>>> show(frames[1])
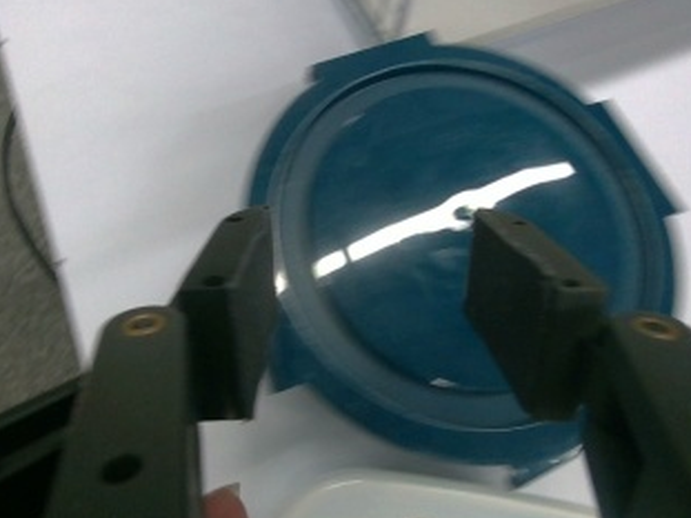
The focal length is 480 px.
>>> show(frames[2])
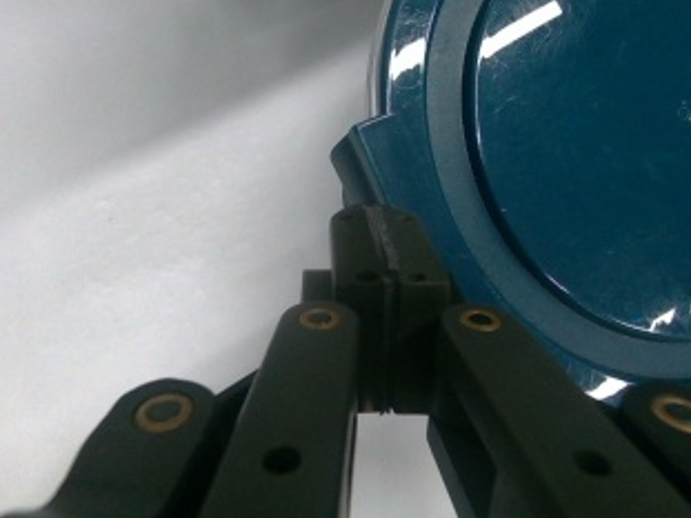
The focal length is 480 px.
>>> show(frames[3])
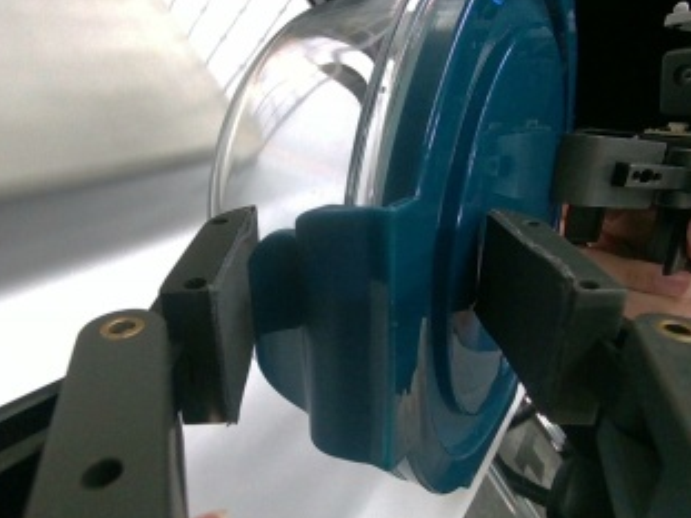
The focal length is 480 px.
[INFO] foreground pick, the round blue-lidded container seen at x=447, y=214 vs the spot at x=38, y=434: the spot at x=38, y=434
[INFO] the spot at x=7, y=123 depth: 23.2 centimetres
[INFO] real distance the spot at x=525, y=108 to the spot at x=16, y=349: 22.0 centimetres
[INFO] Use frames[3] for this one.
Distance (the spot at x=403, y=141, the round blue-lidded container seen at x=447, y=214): 1.9 centimetres
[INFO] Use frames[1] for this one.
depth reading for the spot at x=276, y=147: 16.6 centimetres
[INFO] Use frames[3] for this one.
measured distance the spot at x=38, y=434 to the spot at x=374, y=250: 5.9 centimetres
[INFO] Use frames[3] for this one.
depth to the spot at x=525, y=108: 13.5 centimetres
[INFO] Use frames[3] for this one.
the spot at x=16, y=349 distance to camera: 20.5 centimetres
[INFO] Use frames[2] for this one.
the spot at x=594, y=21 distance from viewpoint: 11.7 centimetres
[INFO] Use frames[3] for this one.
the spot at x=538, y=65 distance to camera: 13.8 centimetres
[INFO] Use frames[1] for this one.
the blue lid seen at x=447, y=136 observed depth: 17.4 centimetres
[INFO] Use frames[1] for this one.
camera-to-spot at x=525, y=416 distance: 15.2 centimetres
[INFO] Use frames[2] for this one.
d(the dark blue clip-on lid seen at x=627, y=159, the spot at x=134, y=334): 15.1 centimetres
